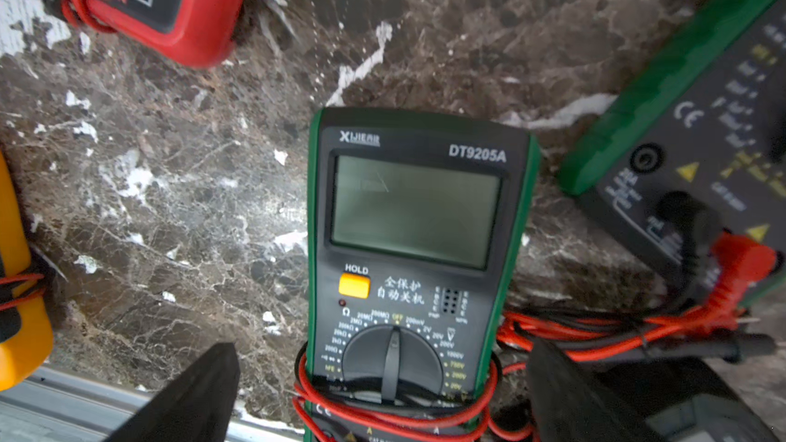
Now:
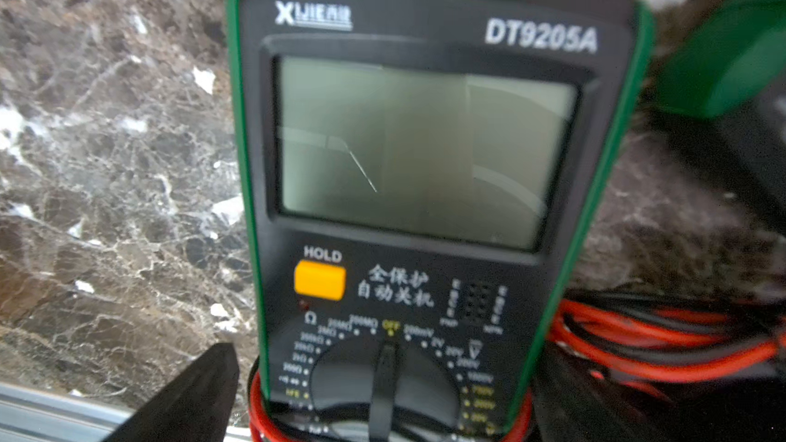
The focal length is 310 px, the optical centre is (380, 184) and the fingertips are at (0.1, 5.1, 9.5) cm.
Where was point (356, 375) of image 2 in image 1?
[374, 354]
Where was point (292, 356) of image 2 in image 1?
[331, 340]
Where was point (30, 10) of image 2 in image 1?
[175, 112]
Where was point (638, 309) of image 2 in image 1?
[564, 315]
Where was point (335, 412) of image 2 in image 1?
[357, 384]
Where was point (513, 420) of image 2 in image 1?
[480, 388]
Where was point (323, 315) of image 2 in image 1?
[354, 310]
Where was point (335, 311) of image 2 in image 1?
[362, 307]
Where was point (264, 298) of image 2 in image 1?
[316, 298]
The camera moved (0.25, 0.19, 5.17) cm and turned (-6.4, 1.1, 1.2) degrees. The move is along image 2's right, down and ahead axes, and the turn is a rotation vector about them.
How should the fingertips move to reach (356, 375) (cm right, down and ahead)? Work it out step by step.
In image 1: (374, 354)
Lens distortion: small
Corrected for the turn = (374, 354) rotated by (6.4, -1.1, -1.2) degrees = (372, 312)
Parallax in y = 312 − 375 = -63 px
Pixels from centre = 312 − 184 = 128 px
Depth = (focal length × move down − pixels from centre × move ahead) ÷ parallax = (310 × 0.19 − 128 × 5.17) ÷ (-63) = (58.9 − 661.76) ÷ (-63) = -602.86 ÷ (-63) = 9.6 cm
Right of the camera ≈ -0.8 cm
Down from the camera ≈ 5.5 cm
Offset = (right, down, depth) − fingertips = (-0.8, 5.5, 9.6) − (0.1, 5.1, 9.5) = (-0.9, 0.4, 0.1) cm
Between the fingers? yes
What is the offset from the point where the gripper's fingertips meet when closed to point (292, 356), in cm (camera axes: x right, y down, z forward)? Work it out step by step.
In image 1: (331, 340)
Lens distortion: small
Corrected for the turn = (331, 340) rotated by (6.4, -1.1, -1.2) degrees = (330, 300)
Parallax in y = 300 − 356 = -56 px
Pixels from centre = 300 − 184 = 116 px
Depth = (focal length × move down − pixels from centre × move ahead) ÷ parallax = (310 × 0.19 − 116 × 5.17) ÷ (-56) = (58.9 − 599.72) ÷ (-56) = -540.82 ÷ (-56) = 9.7 cm
Right of the camera ≈ -2.8 cm
Down from the camera ≈ 5.0 cm
Offset = (right, down, depth) − fingertips = (-2.8, 5.0, 9.7) − (0.1, 5.1, 9.5) = (-2.9, -0.1, 0.2) cm
Between the fingers? maybe
